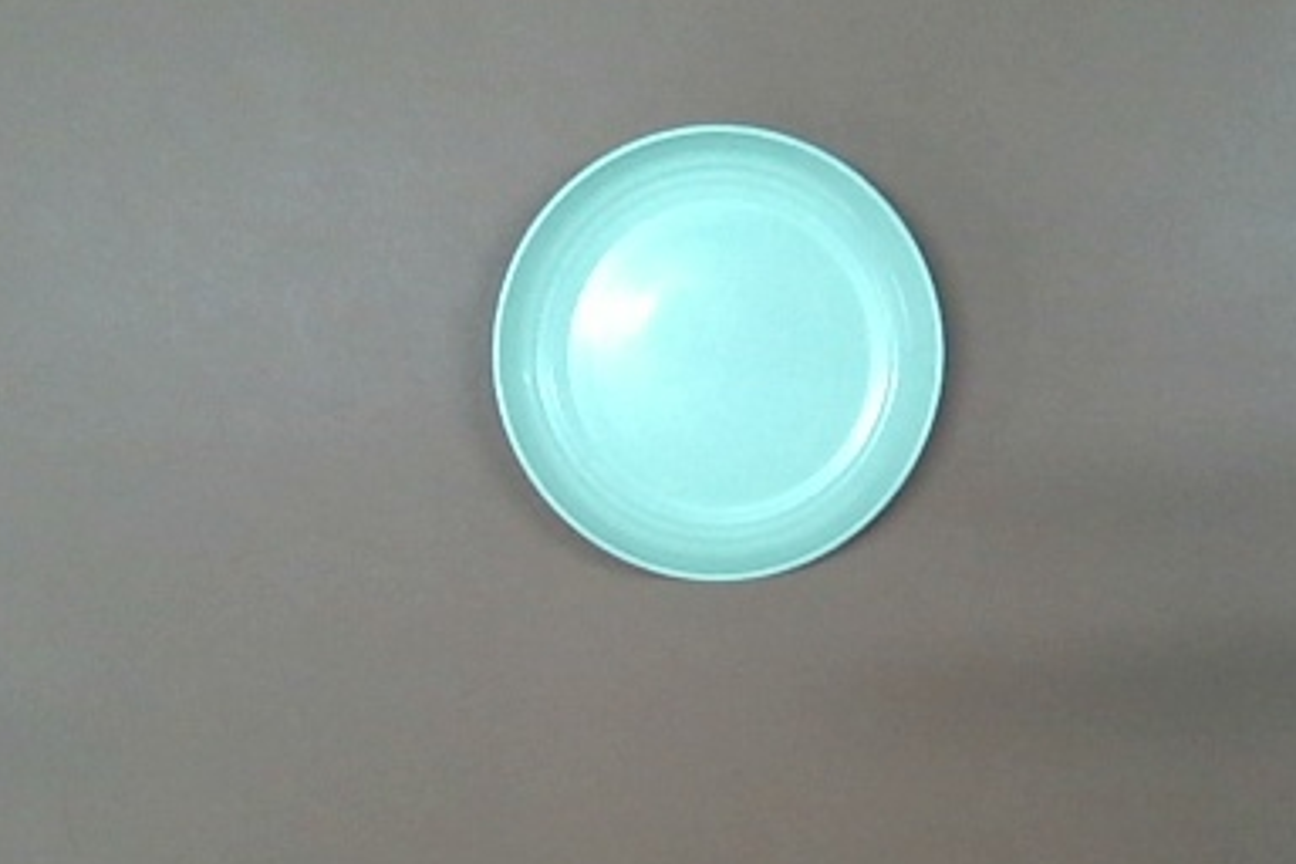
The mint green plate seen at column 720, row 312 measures 0.199 m across.
